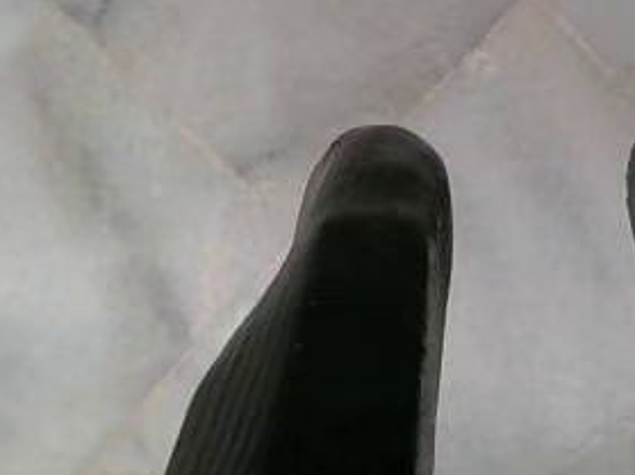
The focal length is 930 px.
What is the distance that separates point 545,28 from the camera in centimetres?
60.7

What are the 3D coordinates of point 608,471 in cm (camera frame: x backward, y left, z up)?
(-66.2, -20.9, -16.9)

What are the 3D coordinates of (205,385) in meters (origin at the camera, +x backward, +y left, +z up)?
(-0.080, 0.009, -0.012)

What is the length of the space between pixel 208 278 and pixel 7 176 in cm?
17.8

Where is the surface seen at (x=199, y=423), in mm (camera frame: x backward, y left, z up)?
(-79, 9, -15)

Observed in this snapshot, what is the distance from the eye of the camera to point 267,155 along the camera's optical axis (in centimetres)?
69.0

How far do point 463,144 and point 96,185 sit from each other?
28.4 centimetres

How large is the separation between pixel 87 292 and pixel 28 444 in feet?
0.461

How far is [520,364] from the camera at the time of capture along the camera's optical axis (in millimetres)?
666

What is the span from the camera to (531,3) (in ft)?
1.990

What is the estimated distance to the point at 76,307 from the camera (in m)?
0.768

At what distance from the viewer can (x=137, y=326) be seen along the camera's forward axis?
0.755m

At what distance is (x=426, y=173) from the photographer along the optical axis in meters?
0.097

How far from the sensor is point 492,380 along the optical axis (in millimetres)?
675

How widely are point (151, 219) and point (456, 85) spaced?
0.836ft

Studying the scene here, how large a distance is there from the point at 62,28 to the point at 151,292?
8.24 inches

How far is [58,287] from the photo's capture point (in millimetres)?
769
